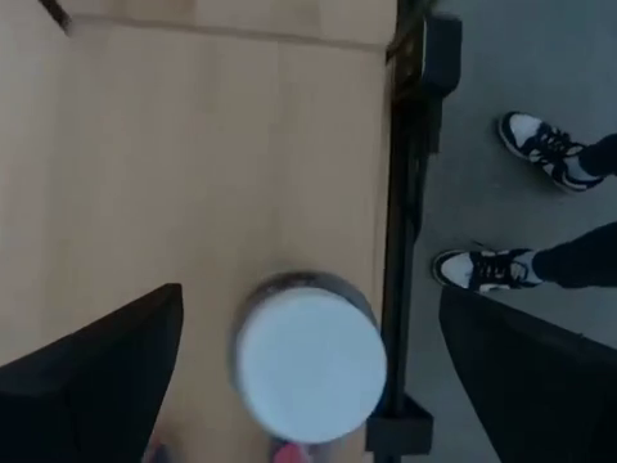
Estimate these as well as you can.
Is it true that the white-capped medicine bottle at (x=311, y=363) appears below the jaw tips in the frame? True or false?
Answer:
true
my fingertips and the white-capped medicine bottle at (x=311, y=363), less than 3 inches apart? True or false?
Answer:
true
